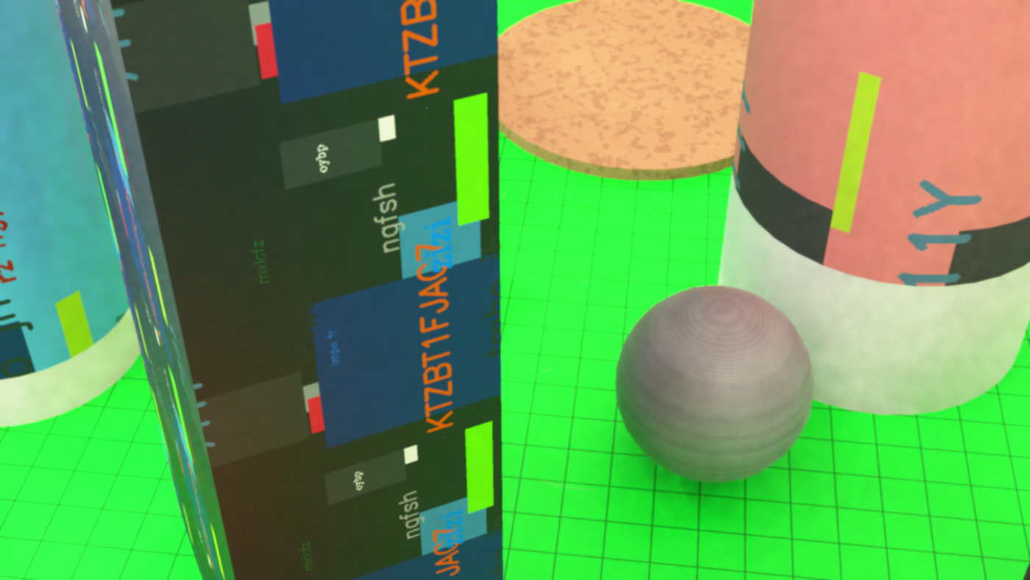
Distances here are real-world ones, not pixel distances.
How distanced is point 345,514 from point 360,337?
3.2 centimetres

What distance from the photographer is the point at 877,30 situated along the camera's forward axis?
26.6 cm

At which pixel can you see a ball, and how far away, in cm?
(714, 383), 28.4 cm

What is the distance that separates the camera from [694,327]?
28.9cm

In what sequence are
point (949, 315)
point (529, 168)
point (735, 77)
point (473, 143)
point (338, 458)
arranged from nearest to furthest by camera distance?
1. point (473, 143)
2. point (338, 458)
3. point (949, 315)
4. point (529, 168)
5. point (735, 77)

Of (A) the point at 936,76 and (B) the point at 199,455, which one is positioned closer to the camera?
(B) the point at 199,455

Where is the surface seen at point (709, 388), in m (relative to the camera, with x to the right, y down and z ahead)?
(0.040, 0.020, 0.284)

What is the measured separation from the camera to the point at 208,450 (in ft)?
0.568

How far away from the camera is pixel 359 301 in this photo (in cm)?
16.8

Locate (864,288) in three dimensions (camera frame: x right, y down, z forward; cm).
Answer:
(7.6, 0.0, 30.5)

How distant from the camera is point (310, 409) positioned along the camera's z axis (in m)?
0.176

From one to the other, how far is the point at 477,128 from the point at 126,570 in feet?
0.569

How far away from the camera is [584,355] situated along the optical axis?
1.123 ft

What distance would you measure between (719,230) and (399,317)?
0.718 ft

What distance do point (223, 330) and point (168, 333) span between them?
0.076 feet

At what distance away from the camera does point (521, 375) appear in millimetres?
337

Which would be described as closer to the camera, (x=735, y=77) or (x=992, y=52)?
(x=992, y=52)

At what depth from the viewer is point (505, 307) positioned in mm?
356
